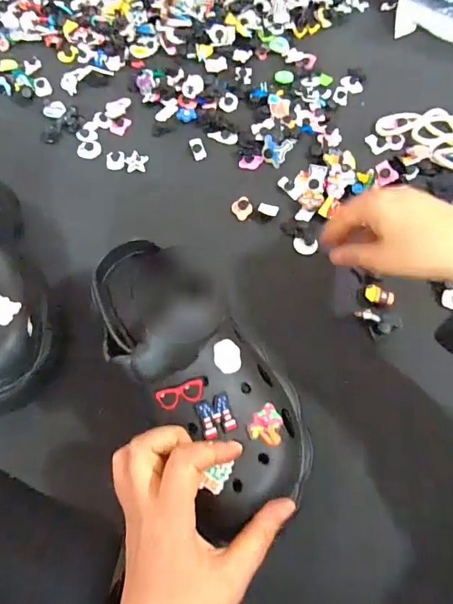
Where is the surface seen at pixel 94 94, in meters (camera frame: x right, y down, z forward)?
(-0.171, -0.269, 0.513)

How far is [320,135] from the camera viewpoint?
485 mm

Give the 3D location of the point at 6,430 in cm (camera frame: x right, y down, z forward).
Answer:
(-18.5, 10.6, 36.6)

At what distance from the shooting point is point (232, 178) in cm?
47.1

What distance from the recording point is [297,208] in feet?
1.48

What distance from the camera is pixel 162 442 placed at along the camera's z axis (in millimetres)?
280

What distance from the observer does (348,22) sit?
572 millimetres

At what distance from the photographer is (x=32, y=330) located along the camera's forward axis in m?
0.34

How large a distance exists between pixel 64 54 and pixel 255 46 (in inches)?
10.52

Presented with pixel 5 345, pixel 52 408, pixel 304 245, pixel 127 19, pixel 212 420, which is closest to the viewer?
pixel 212 420

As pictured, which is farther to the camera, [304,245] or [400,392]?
[304,245]

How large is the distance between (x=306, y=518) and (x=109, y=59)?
579 millimetres

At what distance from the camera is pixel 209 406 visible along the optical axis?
0.980 ft

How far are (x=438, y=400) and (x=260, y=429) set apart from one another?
0.18 metres

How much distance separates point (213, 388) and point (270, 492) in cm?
7.6

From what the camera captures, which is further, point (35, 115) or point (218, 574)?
point (35, 115)

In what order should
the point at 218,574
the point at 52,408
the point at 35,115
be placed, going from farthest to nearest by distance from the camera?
1. the point at 35,115
2. the point at 52,408
3. the point at 218,574

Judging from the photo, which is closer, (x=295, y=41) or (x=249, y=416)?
(x=249, y=416)

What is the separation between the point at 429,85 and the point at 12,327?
60.7 centimetres

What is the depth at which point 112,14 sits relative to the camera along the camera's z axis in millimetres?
561

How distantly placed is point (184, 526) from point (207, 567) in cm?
2.7

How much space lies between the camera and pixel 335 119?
0.50 meters

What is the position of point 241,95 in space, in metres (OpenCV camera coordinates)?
(0.019, -0.266, 0.512)
